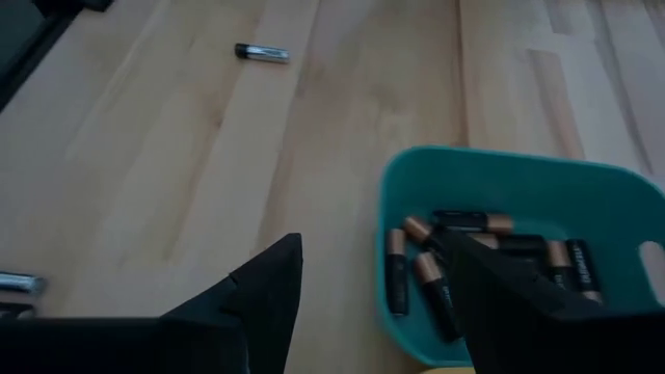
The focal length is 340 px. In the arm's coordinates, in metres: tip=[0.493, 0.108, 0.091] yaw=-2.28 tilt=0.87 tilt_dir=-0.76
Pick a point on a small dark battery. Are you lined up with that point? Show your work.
Small dark battery: pixel (396, 249)
Going straight down, the gripper lands at: (343, 304)
Error right in the picture ≈ 0.029 m
Error up in the picture ≈ 0.028 m
Picture right, in the arm's axes = (cos(yaw), sin(yaw)) = (cos(-2.28), sin(-2.28)) = (-0.651, -0.759)
Picture up, in the arm's axes = (-sin(yaw), cos(yaw)) = (0.759, -0.651)
Move = error right × picture right + error up × picture up = 0.029 × (-0.651, -0.759) + 0.028 × (0.759, -0.651) = (0.002, -0.040) m
Target = tip + move = (0.493, 0.108) + (0.002, -0.040) = (0.495, 0.068) m
Distance to move = √(0.002² + (-0.040)²) = 0.040 m
Lined up (within 0.02 m)? 0.040 ≥ 0.02, so no
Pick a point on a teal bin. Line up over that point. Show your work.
Teal bin: pixel (589, 202)
Going straight down, the gripper lands at: (343, 304)
Error right in the picture ≈ 0.143 m
Error up in the picture ≈ 0.053 m
Picture right, in the arm's axes = (cos(yaw), sin(yaw)) = (cos(-2.28), sin(-2.28)) = (-0.651, -0.759)
Picture up, in the arm's axes = (-sin(yaw), cos(yaw)) = (0.759, -0.651)
Move = error right × picture right + error up × picture up = 0.143 × (-0.651, -0.759) + 0.053 × (0.759, -0.651) = (-0.053, -0.143) m
Target = tip + move = (0.493, 0.108) + (-0.053, -0.143) = (0.440, -0.035) m
Distance to move = √((-0.053)² + (-0.143)²) = 0.153 m
Lined up already (within 0.02 m)? 0.153 ≥ 0.02, so no
